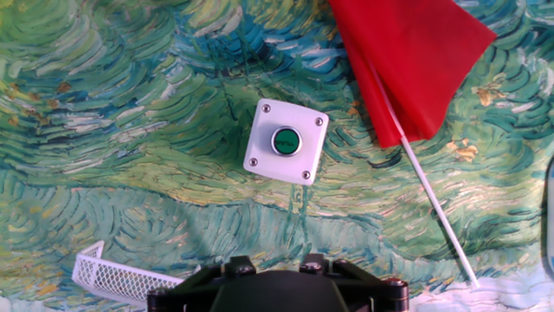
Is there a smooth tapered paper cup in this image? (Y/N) N
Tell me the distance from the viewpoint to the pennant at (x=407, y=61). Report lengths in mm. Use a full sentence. The camera is separated from the pennant at (x=407, y=61) by 436 mm.
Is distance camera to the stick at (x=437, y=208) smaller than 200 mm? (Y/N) N
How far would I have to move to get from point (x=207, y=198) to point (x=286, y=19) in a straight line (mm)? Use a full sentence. In the real scene, point (x=207, y=198) and point (x=286, y=19) are separated by 223 mm, point to point.
